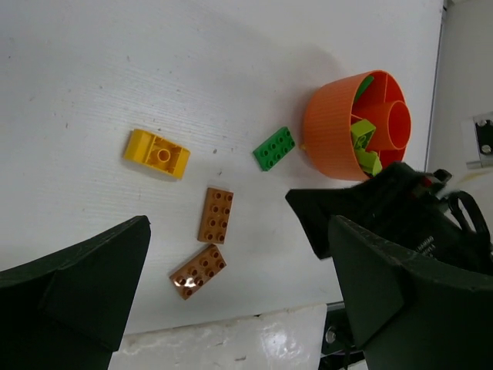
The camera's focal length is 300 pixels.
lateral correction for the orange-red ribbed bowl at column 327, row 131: right
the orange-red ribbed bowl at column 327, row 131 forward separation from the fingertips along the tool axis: 0.217 meters
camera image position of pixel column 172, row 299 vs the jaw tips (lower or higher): lower
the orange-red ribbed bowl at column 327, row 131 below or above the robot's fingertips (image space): above
